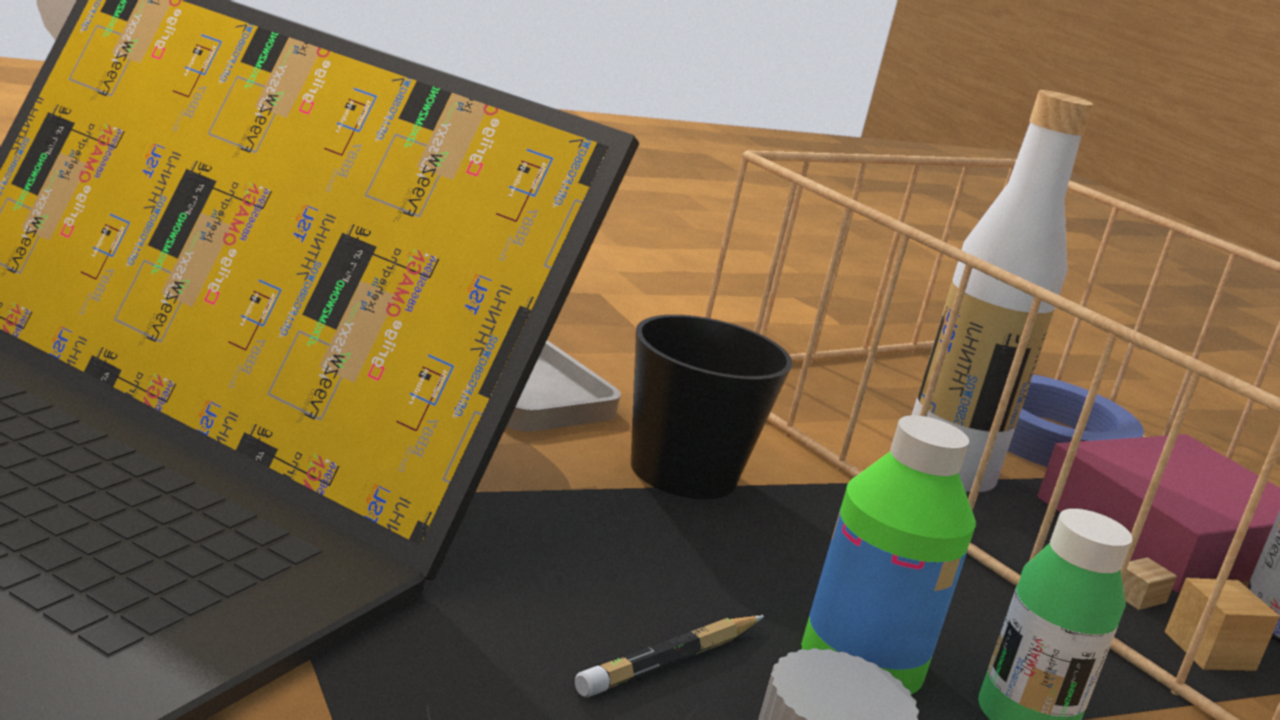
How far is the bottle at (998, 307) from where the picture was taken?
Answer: The z-distance from the camera to the bottle at (998, 307) is 780 mm.
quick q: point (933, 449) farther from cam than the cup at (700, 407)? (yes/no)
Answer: No.
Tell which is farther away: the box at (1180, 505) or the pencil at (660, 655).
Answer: Between the box at (1180, 505) and the pencil at (660, 655), the greater distance from the camera belongs to the box.
